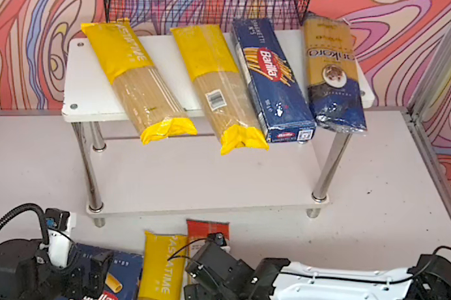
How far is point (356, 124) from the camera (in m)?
0.705
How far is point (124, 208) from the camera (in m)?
0.974
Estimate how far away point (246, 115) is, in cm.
70.4
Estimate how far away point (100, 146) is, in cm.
106.6
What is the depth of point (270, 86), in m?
0.747
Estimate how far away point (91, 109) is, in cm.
75.4
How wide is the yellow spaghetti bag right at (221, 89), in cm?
8.0
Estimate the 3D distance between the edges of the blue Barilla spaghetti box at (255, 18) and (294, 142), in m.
0.264
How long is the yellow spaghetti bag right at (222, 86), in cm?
27.0
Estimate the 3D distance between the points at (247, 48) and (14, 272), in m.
0.503
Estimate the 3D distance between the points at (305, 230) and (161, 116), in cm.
48.4
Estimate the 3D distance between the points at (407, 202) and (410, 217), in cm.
3.9
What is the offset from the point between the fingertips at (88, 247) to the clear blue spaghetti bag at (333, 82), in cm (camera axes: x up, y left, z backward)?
27.8, -40.3, 8.9
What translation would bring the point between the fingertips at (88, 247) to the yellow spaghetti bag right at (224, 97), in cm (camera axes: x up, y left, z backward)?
25.0, -22.7, 12.1
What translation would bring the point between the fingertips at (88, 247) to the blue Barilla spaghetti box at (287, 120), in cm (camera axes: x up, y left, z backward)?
21.4, -31.5, 15.2
